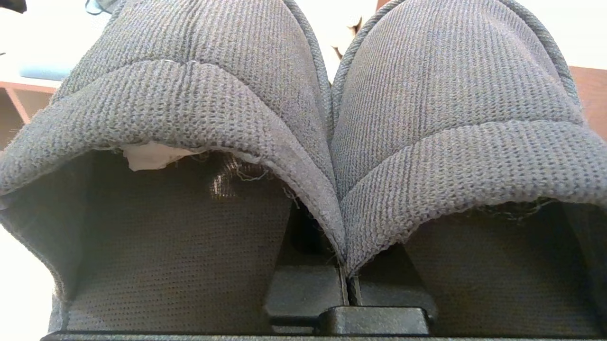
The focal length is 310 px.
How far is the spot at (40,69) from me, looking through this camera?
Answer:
0.691 meters
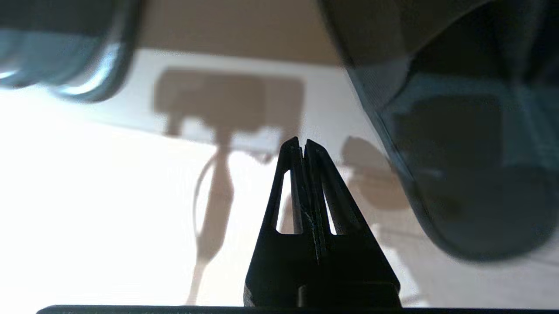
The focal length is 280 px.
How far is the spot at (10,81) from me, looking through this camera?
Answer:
0.253 meters
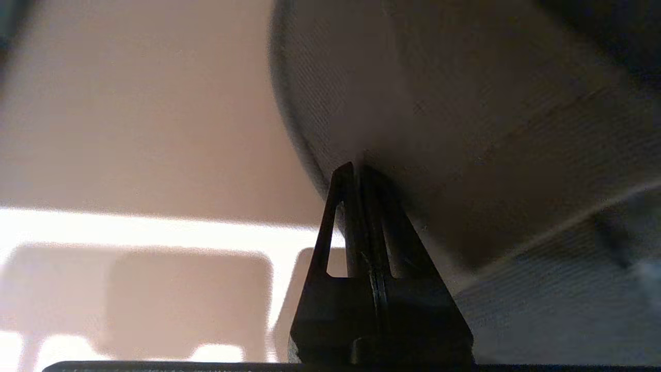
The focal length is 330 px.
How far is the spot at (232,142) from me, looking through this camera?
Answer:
0.137 meters
